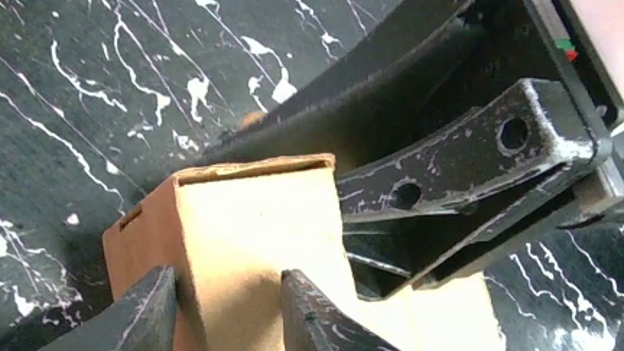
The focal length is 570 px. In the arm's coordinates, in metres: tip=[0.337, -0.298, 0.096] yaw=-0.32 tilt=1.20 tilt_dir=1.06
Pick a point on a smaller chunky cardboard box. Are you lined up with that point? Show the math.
Smaller chunky cardboard box: at (228, 226)
Where the gripper would land if lowered straight down: (226, 283)
Error right in the image ≈ -0.002 m
Error up in the image ≈ 0.014 m
Image right, in the arm's axes = (cos(yaw), sin(yaw)) = (cos(-0.32), sin(-0.32)) = (0.949, -0.315)
Image up, in the arm's axes = (-sin(yaw), cos(yaw)) = (0.315, 0.949)
Move = error right × image right + error up × image up = -0.002 × (0.949, -0.315) + 0.014 × (0.315, 0.949) = (0.003, 0.014) m
Target = tip + move = (0.337, -0.298) + (0.003, 0.014) = (0.340, -0.284) m
Length of the move = √(0.003² + 0.014²) = 0.014 m
Lined up (within 0.02 m)? 0.014 < 0.02, so yes
